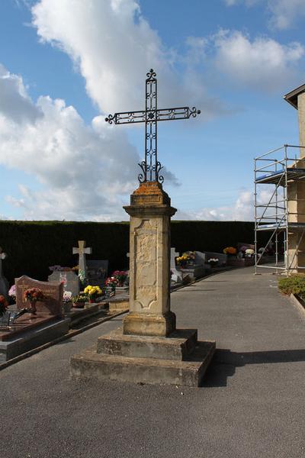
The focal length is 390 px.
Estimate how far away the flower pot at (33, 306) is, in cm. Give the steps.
Opposite edges: (33, 299), (33, 315)
Real span ≈ 33.2 cm
Span in the image = 315 − 299 = 16 px
Depth = focal length × real span ÷ span in the image = 390 × 33.2 ÷ 16 = 809.3 cm
